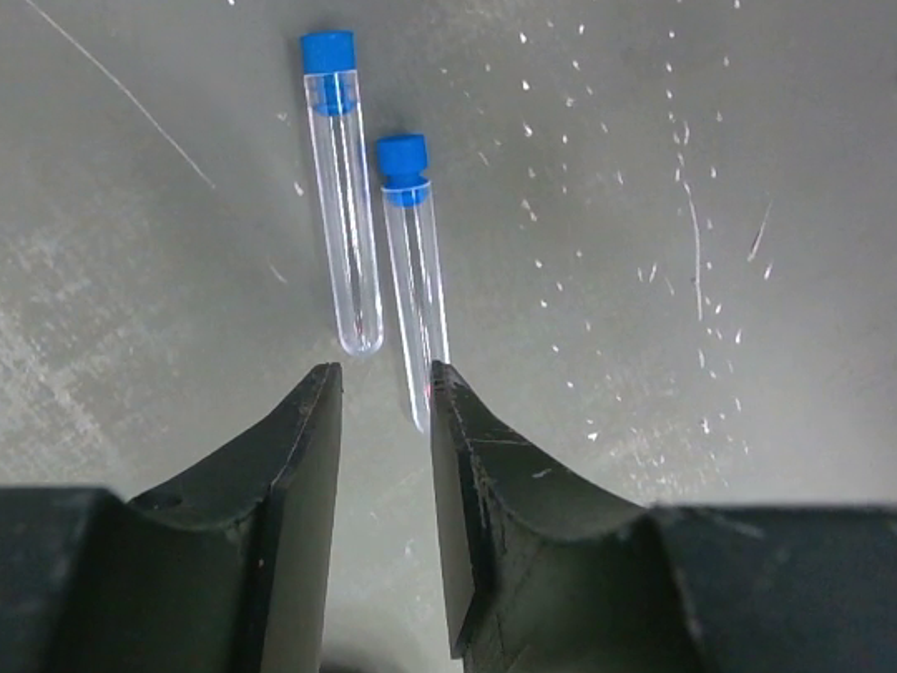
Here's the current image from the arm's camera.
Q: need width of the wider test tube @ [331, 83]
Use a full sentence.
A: Measured across, the wider test tube @ [331, 83] comes to 0.5 in.
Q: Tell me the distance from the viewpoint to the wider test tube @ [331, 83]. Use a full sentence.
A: The wider test tube @ [331, 83] sits 6.2 in from the camera.
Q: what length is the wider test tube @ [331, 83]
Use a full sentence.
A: The object referred to as the wider test tube @ [331, 83] is roughly 3.4 in long.
